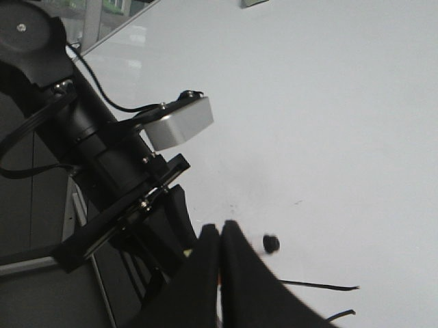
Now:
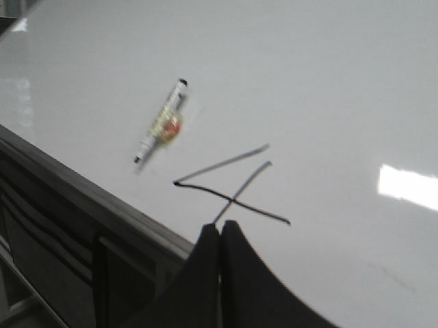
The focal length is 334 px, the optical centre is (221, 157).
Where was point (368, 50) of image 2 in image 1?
out of view
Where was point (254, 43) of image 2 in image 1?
[376, 146]
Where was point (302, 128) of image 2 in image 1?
[403, 287]
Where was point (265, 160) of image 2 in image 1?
[348, 309]
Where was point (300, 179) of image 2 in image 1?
out of view
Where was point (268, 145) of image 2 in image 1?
[358, 287]
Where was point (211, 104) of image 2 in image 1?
[306, 201]
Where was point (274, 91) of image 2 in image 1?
[383, 220]
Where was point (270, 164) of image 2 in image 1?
[353, 313]
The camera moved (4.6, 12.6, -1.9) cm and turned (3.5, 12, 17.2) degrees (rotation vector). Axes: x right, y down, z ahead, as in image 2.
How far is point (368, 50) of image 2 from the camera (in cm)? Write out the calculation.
Match in image 1: out of view, so can't triangulate
Depth ≈ 37.7 cm
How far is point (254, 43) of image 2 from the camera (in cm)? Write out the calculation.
Match in image 1: (376, 146)
Lens distortion: small
With the camera's turn undone = (376, 146) rotated by (-3.5, -12, -17.2) degrees = (292, 134)
Disparity in y = 134 − 43 = 91 px
Pixels from centre = 134 − 157 = -23 px
Depth = (focal length × move down − pixels from centre × move ahead) / disparity = (334 × 12.6 − (-23) × (-1.9)) / 91 = (4208.4 − 43.7) / 91 = 4164.7 / 91 = 45.8 cm
